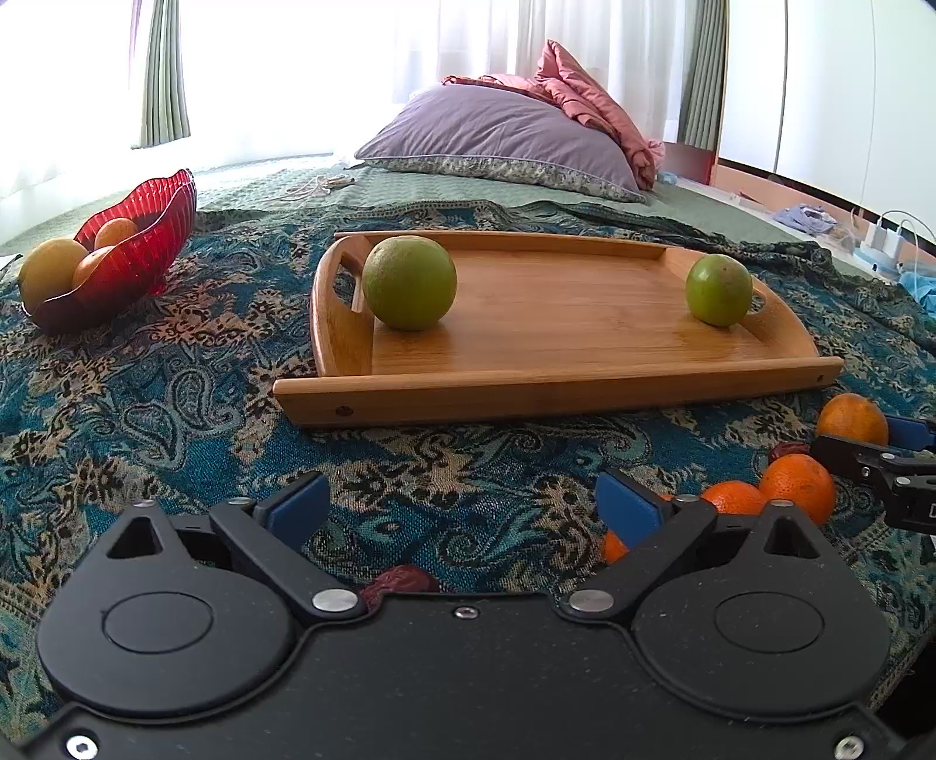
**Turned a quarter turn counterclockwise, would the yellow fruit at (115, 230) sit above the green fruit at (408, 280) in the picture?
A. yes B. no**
B

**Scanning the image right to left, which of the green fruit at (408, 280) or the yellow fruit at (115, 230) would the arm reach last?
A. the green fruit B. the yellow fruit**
B

